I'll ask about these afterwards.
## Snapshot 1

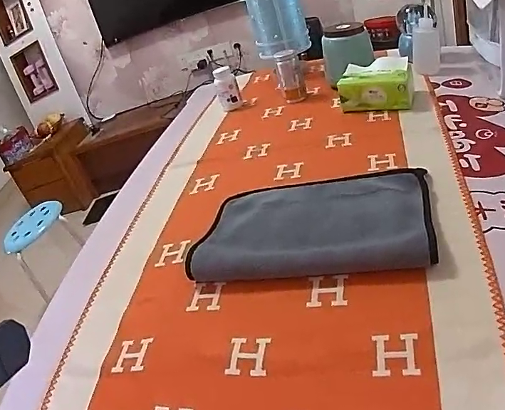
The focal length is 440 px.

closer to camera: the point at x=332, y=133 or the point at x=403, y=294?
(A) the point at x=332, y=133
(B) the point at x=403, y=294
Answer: (B)
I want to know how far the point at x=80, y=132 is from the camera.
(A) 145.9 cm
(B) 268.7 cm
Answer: (B)
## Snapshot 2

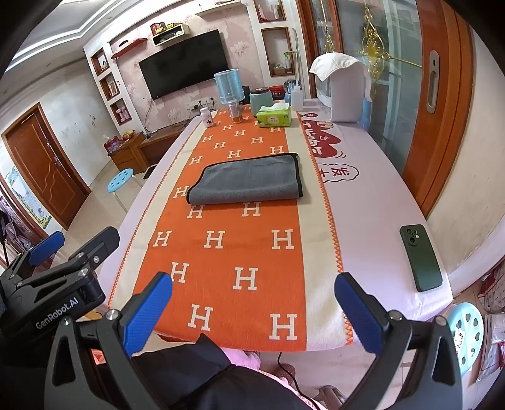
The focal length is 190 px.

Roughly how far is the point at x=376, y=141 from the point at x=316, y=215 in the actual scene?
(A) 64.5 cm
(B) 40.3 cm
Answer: (A)
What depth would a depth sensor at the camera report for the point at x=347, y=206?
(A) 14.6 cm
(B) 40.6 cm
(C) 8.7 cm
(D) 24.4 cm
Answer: (B)
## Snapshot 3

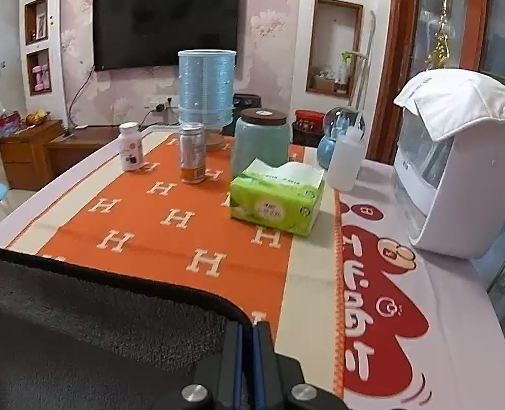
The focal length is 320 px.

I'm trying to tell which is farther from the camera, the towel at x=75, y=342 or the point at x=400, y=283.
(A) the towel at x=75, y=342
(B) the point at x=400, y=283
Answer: (B)
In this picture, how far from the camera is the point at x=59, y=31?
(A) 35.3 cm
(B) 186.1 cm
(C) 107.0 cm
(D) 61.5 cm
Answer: (B)
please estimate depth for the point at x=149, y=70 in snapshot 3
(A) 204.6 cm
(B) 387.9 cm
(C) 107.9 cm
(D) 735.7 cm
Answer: (A)
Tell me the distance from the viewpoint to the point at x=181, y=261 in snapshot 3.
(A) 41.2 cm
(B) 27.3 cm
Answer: (A)
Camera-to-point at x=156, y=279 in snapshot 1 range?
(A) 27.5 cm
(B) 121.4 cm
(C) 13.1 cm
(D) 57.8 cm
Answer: (D)
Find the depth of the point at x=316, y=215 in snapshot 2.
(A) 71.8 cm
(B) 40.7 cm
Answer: (B)
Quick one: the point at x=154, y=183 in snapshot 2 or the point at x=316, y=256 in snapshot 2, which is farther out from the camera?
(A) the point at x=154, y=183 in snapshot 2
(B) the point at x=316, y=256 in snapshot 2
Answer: (A)
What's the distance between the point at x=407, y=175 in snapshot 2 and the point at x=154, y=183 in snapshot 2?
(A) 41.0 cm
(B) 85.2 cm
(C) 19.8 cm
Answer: (B)
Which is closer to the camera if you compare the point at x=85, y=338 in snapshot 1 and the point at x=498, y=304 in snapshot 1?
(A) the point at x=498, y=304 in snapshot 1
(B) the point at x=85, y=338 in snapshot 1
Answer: (A)
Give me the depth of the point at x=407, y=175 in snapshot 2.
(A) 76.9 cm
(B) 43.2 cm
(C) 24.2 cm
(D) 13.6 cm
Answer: (B)
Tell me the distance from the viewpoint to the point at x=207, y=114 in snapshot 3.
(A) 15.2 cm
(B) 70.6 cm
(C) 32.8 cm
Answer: (B)
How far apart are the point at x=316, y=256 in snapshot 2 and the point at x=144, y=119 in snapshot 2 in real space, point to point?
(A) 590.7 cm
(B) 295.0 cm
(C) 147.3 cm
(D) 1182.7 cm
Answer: (B)
